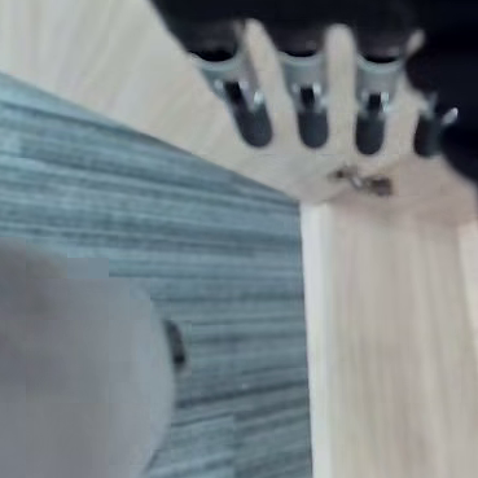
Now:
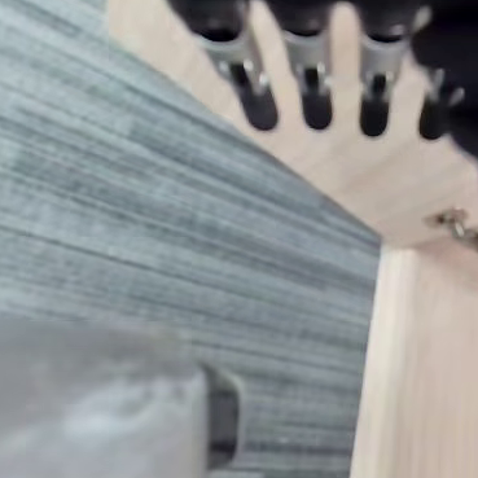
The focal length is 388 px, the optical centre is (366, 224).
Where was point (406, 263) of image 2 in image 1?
[323, 216]
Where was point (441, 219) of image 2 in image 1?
[340, 174]
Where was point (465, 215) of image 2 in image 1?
[358, 168]
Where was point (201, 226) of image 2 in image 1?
[118, 223]
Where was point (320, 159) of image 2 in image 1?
[218, 138]
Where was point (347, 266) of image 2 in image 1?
[271, 229]
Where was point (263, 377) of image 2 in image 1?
[214, 341]
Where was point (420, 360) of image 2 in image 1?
[350, 295]
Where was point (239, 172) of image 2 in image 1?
[143, 165]
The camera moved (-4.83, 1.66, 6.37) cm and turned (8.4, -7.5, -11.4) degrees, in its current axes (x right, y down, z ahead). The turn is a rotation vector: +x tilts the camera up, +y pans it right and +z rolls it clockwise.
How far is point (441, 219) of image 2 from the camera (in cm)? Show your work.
Same point in image 1: (340, 174)
Lens distortion: small
With the camera's turn undone = (340, 174) rotated by (-8.4, 7.5, 11.4) degrees = (395, 232)
Disparity in x = 395 - 441 = -46 px
Pixels from centre = 395 - 366 = 29 px
Depth = (focal length * move right - pixels from centre * move ahead) / disparity = (388 * (-4.83) - 29 * 6.37) / (-46) = (-1874.04 - 184.73) / (-46) = -2058.77 / (-46) = 44.8 cm
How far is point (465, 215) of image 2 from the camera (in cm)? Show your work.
Same point in image 1: (358, 168)
Lens distortion: small
With the camera's turn undone = (358, 168) rotated by (-8.4, 7.5, 11.4) degrees = (414, 229)
Disparity in x = 414 - 465 = -51 px
Pixels from centre = 414 - 366 = 48 px
Depth = (focal length * move right - pixels from centre * move ahead) / disparity = (388 * (-4.83) - 48 * 6.37) / (-51) = (-1874.04 - 305.76) / (-51) = -2179.8 / (-51) = 42.7 cm
